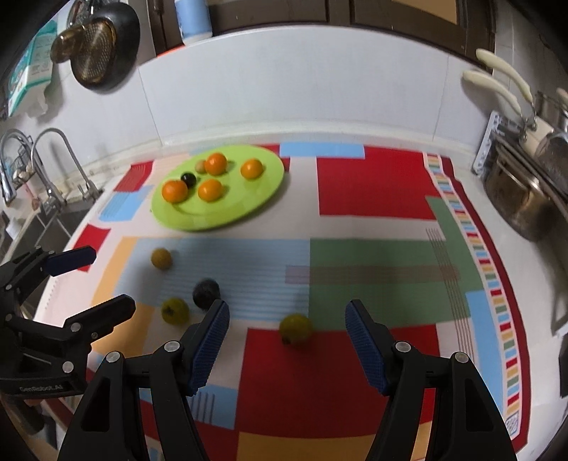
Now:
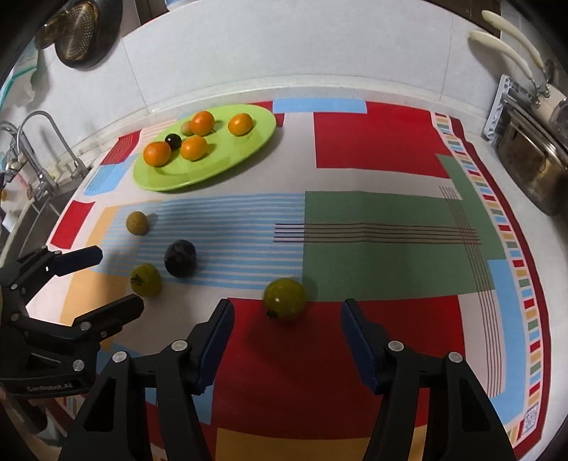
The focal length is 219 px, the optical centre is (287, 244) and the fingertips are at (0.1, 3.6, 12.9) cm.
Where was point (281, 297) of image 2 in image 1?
[293, 327]
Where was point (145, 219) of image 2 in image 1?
[169, 256]
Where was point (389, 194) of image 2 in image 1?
[381, 239]
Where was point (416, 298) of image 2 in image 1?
[401, 327]
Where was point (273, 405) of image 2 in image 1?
[286, 411]
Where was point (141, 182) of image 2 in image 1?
[158, 216]
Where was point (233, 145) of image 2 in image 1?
[245, 189]
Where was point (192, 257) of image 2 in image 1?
[217, 294]
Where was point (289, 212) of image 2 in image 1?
[296, 256]
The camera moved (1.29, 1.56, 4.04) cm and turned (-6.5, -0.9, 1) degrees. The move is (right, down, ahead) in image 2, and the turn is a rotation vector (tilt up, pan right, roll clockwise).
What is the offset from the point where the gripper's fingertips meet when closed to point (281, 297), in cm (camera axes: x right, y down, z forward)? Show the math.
Match in image 1: (293, 327)
Lens distortion: too large to triangulate
Estimated depth ≈ 13.0 cm
Right of the camera ≈ -0.3 cm
Down from the camera ≈ 3.3 cm
From the fingertips = (right, down, depth) − fingertips = (-0.3, 3.3, 13.0) − (0.1, 3.6, 12.9) = (-0.4, -0.3, 0.1) cm
Between the fingers? yes
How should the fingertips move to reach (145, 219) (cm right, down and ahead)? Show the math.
Match in image 1: (169, 256)
Lens distortion: too large to triangulate
Estimated depth ≈ 19.4 cm
Right of the camera ≈ -14.9 cm
Down from the camera ≈ -2.6 cm
From the fingertips = (right, down, depth) − fingertips = (-14.9, -2.6, 19.4) − (0.1, 3.6, 12.9) = (-15.0, -6.2, 6.5) cm
Between the fingers? no
